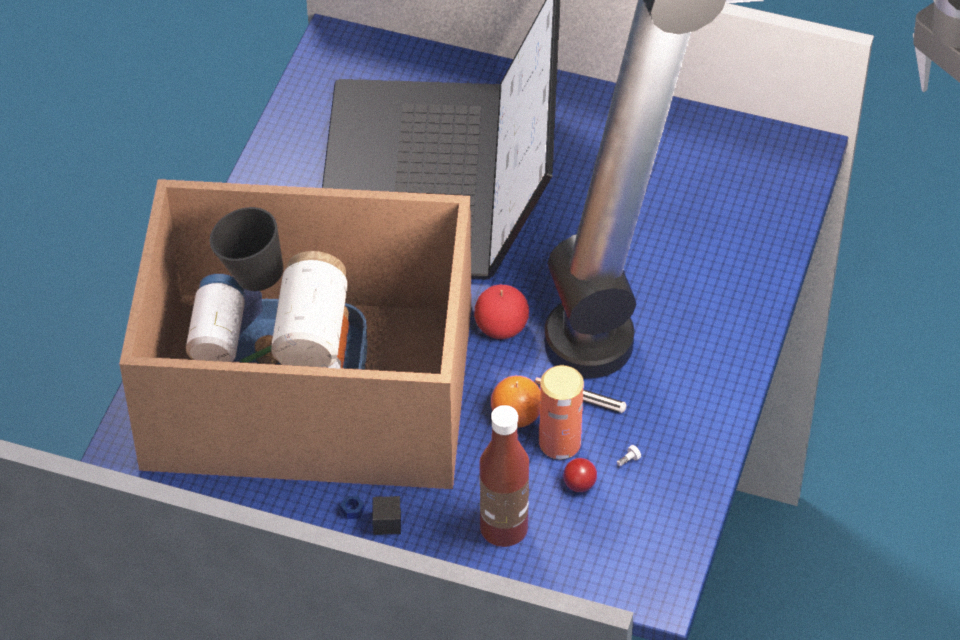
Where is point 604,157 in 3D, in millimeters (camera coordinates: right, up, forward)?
(150, 196, 3099)

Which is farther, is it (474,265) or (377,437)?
(474,265)

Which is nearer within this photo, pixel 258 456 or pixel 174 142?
pixel 258 456

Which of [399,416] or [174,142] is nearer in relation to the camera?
[399,416]

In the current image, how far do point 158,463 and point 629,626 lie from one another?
0.992 meters

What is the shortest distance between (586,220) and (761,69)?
52.5cm

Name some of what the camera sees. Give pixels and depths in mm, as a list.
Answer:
- can [561, 412]: 3194 mm
- jar [310, 311]: 3149 mm

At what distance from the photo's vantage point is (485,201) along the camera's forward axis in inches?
139.20

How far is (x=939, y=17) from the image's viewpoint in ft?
10.079

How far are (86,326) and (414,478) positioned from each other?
1493 mm

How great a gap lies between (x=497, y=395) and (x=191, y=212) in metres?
0.460

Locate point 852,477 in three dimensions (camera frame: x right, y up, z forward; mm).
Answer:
(632, -267, 4366)

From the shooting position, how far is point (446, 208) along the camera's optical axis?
3267mm

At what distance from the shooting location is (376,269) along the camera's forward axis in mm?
3372

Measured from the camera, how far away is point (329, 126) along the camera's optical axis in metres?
3.628

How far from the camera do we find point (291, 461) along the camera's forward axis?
3.227 metres

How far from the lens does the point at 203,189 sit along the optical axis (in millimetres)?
3274

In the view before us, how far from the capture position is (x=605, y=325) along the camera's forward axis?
328.8cm
